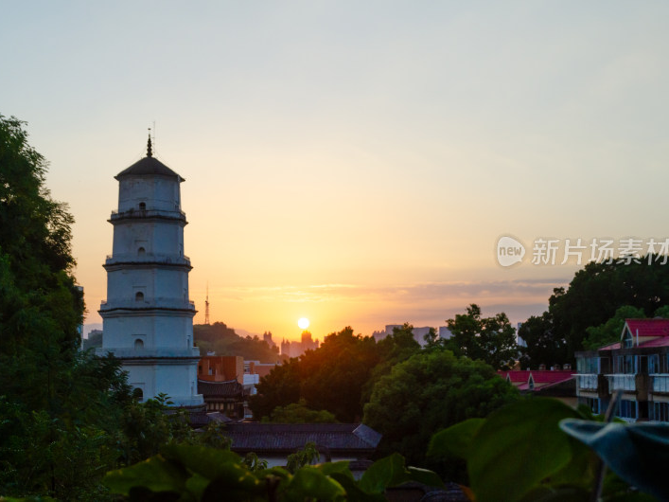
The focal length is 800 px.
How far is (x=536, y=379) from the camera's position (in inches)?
1524

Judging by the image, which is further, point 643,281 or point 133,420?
point 643,281

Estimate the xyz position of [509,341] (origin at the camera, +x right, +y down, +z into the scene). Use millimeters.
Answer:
(9327, 4816, 42605)

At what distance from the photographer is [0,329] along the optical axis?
47.3 feet

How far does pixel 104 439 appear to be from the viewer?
10.8 m

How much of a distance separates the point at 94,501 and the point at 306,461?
614 cm

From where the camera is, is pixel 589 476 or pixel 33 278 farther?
pixel 33 278

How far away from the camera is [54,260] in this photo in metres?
23.8

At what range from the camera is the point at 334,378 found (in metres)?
44.2

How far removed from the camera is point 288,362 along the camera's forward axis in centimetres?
5176

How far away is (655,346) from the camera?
76.3 feet

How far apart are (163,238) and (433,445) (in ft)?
118

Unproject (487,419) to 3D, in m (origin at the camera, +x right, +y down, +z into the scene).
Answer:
(0.20, 0.22, 1.03)

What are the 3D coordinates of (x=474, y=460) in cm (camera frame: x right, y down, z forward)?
(18, 28, 105)

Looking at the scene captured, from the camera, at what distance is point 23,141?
68.6 ft

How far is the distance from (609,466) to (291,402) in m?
46.4

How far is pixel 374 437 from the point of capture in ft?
97.1

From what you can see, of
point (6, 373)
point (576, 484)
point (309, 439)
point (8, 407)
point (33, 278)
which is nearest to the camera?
point (576, 484)

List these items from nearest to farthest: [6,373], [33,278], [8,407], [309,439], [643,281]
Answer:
[8,407], [6,373], [33,278], [309,439], [643,281]

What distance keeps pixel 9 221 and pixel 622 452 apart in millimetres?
20288

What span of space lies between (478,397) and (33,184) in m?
16.6

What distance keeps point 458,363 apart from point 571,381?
565 cm

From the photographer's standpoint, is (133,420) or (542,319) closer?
(133,420)
